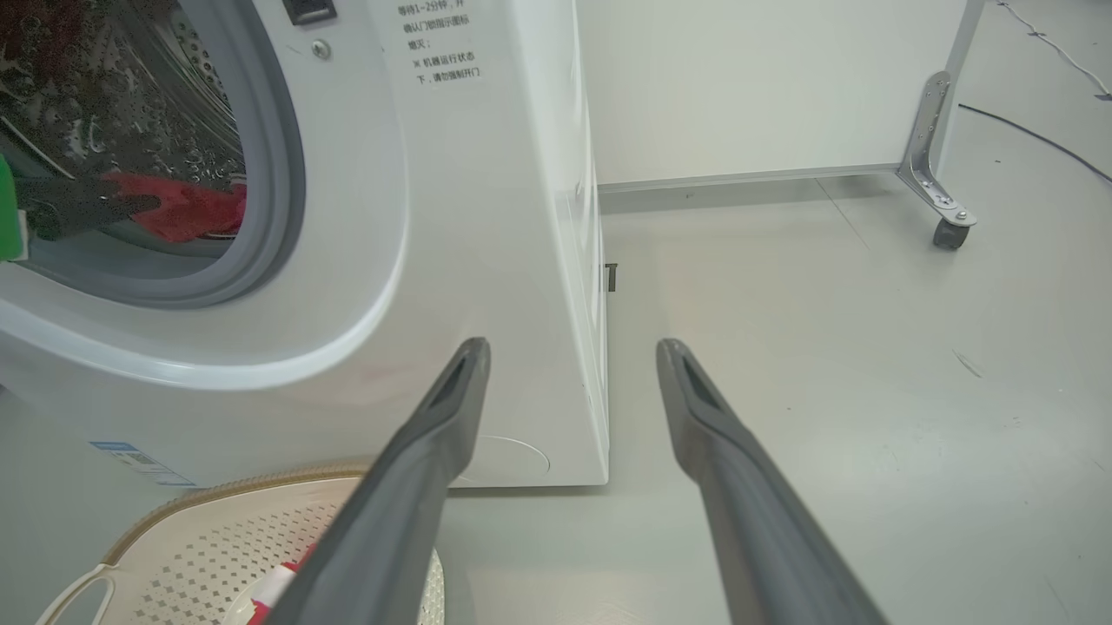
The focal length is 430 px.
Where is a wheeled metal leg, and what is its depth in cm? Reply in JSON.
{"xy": [916, 172], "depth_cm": 70.7}
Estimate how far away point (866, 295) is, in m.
0.61
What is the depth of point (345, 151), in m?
0.23
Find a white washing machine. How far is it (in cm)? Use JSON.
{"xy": [233, 352], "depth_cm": 34.4}
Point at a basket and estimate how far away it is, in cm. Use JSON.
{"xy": [187, 561], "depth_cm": 38.7}
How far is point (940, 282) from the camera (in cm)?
59.9
